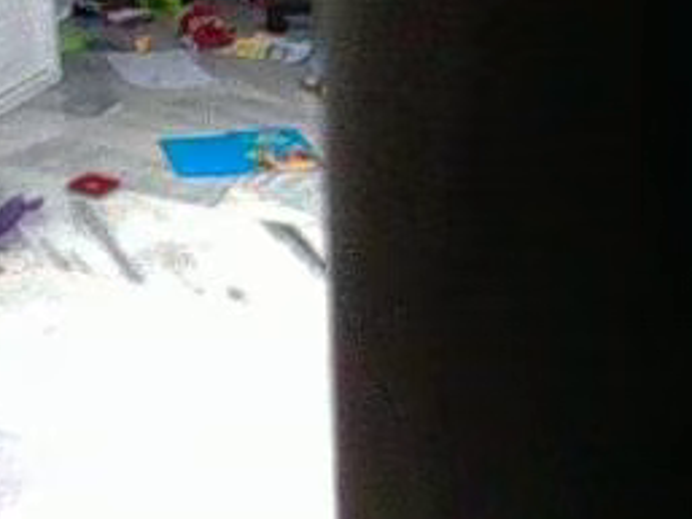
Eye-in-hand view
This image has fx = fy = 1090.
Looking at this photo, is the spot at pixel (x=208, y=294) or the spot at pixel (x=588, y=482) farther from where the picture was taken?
The spot at pixel (x=208, y=294).
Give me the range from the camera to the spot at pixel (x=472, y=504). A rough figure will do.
0.06 m.
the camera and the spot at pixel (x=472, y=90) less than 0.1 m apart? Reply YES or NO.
YES.
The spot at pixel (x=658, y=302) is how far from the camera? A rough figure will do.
0.05 m.
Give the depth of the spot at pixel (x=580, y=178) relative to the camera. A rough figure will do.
0.06 m.
